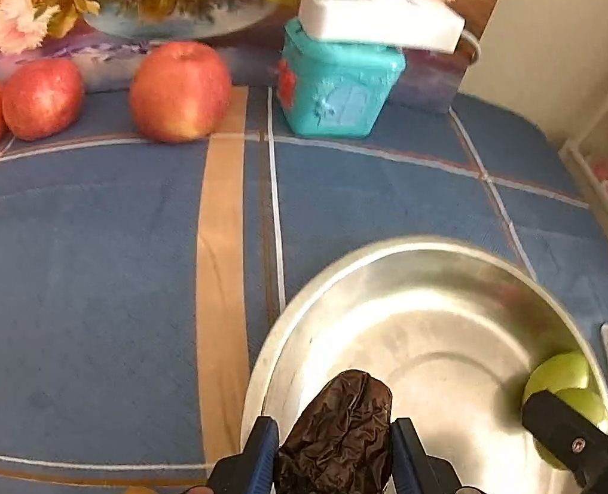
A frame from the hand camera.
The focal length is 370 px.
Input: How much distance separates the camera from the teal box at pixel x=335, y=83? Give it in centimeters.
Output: 24.6 cm
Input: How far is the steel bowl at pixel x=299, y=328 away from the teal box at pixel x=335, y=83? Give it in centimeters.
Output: 17.9 cm
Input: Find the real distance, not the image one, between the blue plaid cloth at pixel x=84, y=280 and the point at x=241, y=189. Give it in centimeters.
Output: 11.0 cm
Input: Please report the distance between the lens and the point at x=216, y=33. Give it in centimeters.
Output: 28.0 cm
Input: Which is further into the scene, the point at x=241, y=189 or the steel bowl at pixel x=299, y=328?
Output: the point at x=241, y=189
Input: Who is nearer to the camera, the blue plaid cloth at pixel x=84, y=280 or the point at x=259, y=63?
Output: the blue plaid cloth at pixel x=84, y=280
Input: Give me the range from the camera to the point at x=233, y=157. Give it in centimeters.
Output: 25.1 cm
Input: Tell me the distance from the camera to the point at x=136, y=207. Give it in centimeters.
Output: 21.1 cm
